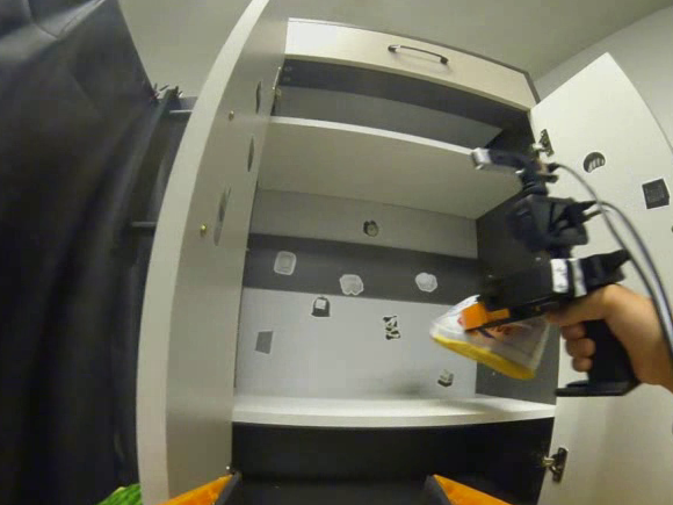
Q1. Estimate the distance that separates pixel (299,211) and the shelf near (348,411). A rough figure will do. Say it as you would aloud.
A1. Forty-six centimetres.

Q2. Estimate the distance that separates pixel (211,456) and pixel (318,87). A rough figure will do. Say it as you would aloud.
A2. Sixty-four centimetres.

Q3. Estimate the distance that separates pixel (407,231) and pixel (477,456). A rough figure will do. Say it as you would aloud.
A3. Fifty-four centimetres.

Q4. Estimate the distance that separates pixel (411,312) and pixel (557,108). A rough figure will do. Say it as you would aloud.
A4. Fifty-three centimetres.

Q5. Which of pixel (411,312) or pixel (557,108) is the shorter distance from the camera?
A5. Pixel (557,108).

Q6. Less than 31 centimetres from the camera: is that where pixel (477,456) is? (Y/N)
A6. N.

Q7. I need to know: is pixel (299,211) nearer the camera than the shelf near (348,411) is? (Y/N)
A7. N.

